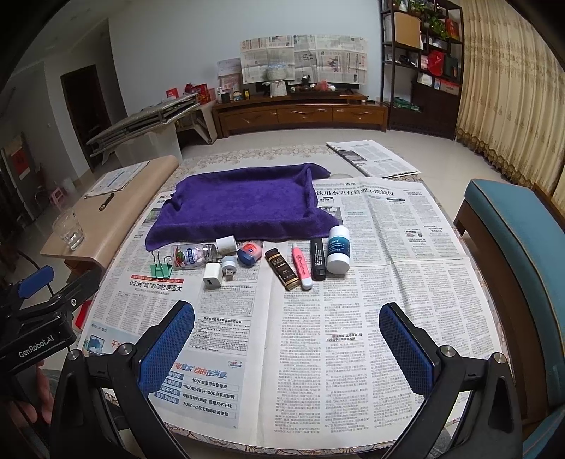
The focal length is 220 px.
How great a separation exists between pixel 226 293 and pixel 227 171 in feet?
1.120

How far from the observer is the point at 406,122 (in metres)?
1.942

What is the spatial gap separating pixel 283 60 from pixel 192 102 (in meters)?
1.004

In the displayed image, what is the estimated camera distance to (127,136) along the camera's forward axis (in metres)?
1.153

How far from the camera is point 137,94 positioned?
190.1 cm

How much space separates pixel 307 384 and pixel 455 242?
0.385 meters

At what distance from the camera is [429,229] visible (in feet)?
1.256

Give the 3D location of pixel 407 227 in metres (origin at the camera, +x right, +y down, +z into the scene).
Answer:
(0.243, -0.029, 0.391)

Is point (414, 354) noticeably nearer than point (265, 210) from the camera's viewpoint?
Yes

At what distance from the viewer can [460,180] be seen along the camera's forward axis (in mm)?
1327

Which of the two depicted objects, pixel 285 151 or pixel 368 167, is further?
pixel 285 151

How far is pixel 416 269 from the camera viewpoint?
0.316 m

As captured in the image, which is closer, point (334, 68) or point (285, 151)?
point (285, 151)

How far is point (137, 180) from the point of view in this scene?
574mm

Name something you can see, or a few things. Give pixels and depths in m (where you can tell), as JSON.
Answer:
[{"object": "purple towel", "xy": [244, 208], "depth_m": 0.461}, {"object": "teal bench", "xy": [519, 247]}, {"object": "white charger", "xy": [213, 276], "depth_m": 0.318}, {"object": "small clear bottle", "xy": [191, 255]}, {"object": "green binder clip", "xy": [161, 268], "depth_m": 0.347}, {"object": "black stick", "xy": [317, 258], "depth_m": 0.344}]

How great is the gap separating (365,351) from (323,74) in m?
2.372

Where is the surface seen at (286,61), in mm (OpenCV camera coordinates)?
(-5, -1805, 1641)

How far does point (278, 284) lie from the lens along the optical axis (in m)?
0.330
